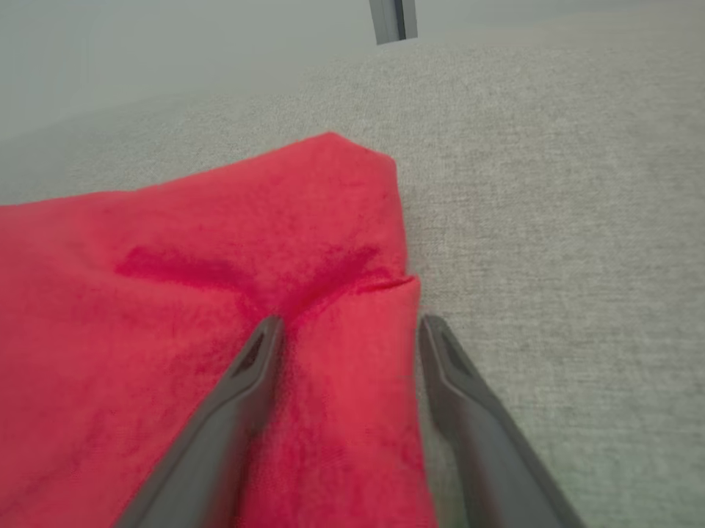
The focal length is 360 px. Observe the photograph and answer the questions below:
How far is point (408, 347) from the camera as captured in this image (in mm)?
91

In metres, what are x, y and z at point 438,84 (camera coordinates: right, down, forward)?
(0.043, -0.090, 0.190)

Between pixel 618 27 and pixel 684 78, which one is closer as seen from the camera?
pixel 684 78

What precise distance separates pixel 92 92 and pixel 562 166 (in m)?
0.881

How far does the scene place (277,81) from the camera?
0.252m

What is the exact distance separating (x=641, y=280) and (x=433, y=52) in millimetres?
188

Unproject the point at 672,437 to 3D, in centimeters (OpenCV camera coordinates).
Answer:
(6.4, 3.5, 6.9)

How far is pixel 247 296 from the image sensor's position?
0.356 ft

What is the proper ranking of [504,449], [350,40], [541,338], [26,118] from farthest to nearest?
[26,118]
[350,40]
[541,338]
[504,449]

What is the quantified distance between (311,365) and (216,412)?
0.029m

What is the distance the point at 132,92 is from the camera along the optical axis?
0.696 metres

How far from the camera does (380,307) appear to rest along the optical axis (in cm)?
9.9

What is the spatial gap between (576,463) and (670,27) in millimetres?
226

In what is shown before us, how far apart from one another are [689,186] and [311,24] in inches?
23.68

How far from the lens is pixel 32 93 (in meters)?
0.726

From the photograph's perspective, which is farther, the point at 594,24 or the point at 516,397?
the point at 594,24

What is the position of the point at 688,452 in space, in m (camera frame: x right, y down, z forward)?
(0.066, 0.037, 0.066)

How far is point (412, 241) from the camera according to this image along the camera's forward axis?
11.7cm

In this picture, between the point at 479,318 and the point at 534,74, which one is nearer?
the point at 479,318

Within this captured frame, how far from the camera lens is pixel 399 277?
0.105 m

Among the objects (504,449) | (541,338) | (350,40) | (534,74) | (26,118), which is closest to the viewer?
(504,449)

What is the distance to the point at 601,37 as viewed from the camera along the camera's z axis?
0.629ft

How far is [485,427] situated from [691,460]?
0.133ft
